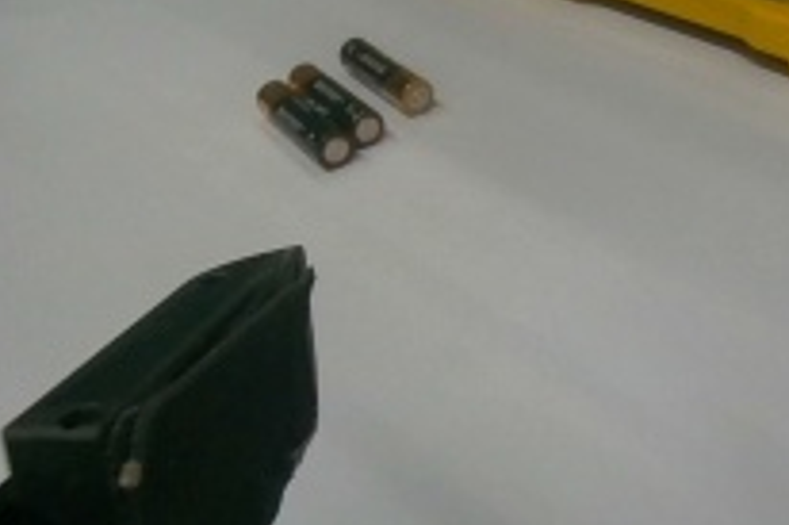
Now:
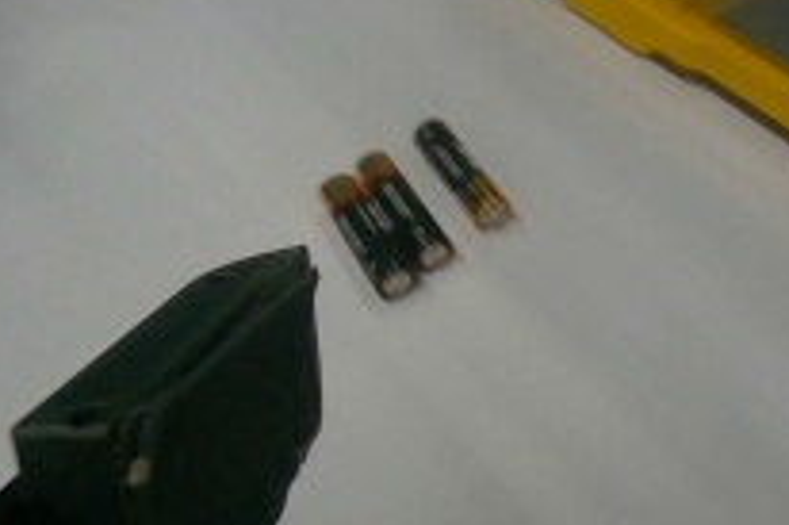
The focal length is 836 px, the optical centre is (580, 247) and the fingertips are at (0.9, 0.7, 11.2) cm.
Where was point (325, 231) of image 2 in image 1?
[266, 133]
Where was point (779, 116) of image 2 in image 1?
[665, 7]
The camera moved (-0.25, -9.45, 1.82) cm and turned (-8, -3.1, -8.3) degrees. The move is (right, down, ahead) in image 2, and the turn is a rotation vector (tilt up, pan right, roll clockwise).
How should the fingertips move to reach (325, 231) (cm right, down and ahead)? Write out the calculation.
Match in image 1: (266, 133)
Lens distortion: small
With the camera's turn undone = (266, 133) rotated by (8, 3.1, 8.3) degrees = (336, -28)
Shift in y = -28 − 231 = -259 px
Pixels from centre = -28 − 247 = -275 px
Depth = (focal length × move down − pixels from centre × move ahead) ÷ shift = (836 × (-9.45) − (-275) × 1.82) ÷ (-259) = (-7900.2 − (-500.5)) ÷ (-259) = -7399.7 ÷ (-259) = 28.6 cm
Right of the camera = (x − centre x) × depth ÷ focal length = (325 − 580) × 28.6 ÷ 836 = -8.7 cm
Down from the camera = (y − centre y) × depth ÷ focal length = (231 − 247) × 28.6 ÷ 836 = -0.5 cm
From the fingertips = (right, down, depth) − fingertips = (-8.7, -0.5, 28.6) − (0.9, 0.7, 11.2) = (-9.6, -1.2, 17.4) cm
Between the fingers? no
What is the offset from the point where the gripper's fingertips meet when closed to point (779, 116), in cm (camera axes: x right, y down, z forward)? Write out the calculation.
Match in image 1: (665, 7)
Lens distortion: small
With the camera's turn undone = (665, 7) rotated by (8, 3.1, 8.3) degrees = (761, -108)
Shift in y = -108 − 116 = -224 px
Pixels from centre = -108 − 247 = -355 px
Depth = (focal length × move down − pixels from centre × move ahead) ÷ shift = (836 × (-9.45) − (-355) × 1.82) ÷ (-224) = (-7900.2 − (-646.1)) ÷ (-224) = -7254.1 ÷ (-224) = 32.4 cm
Right of the camera = (x − centre x) × depth ÷ focal length = (779 − 580) × 32.4 ÷ 836 = 7.7 cm
Down from the camera = (y − centre y) × depth ÷ focal length = (116 − 247) × 32.4 ÷ 836 = -5.1 cm
From the fingertips = (right, down, depth) − fingertips = (7.7, -5.1, 32.4) − (0.9, 0.7, 11.2) = (6.8, -5.8, 21.2) cm
Between the fingers? no
